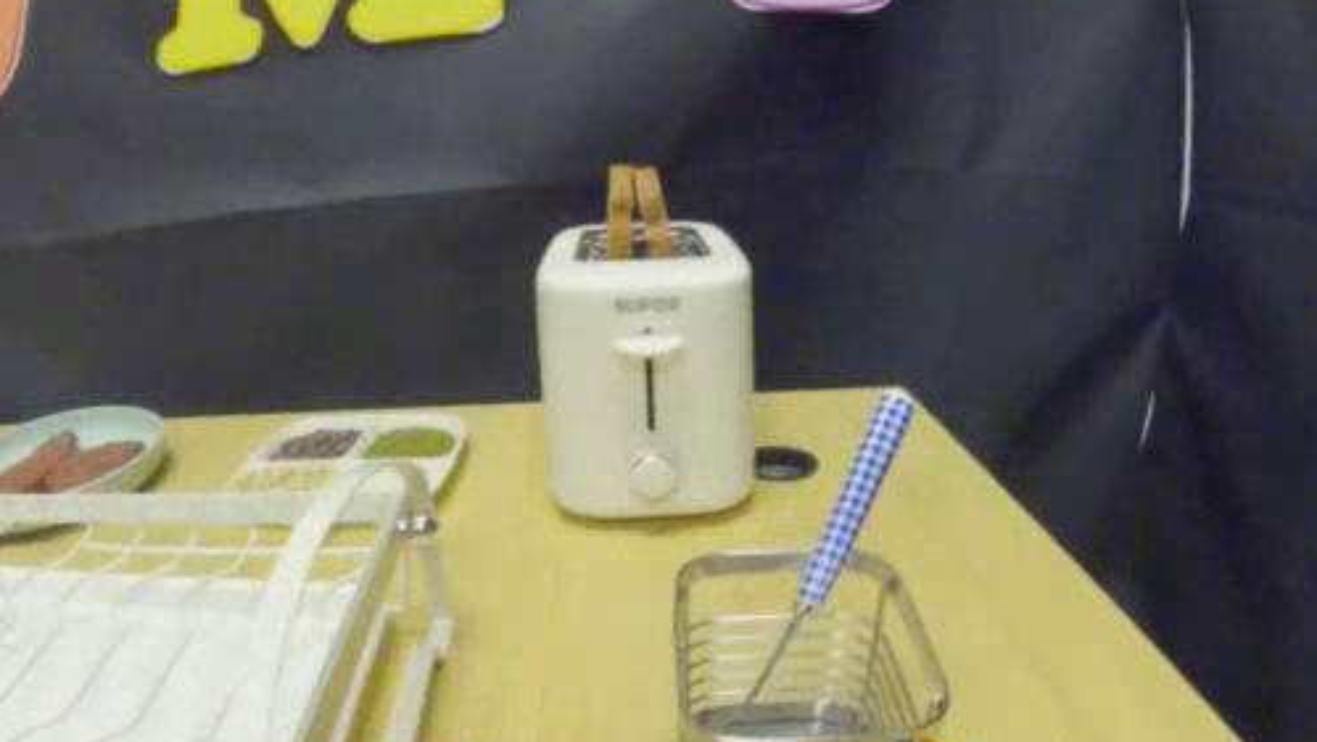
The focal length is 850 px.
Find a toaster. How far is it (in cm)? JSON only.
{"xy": [640, 315], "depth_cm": 46.0}
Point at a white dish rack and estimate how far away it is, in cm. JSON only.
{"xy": [19, 679], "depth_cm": 29.4}
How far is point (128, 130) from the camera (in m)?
0.641
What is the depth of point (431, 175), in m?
0.729
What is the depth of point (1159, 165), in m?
0.809
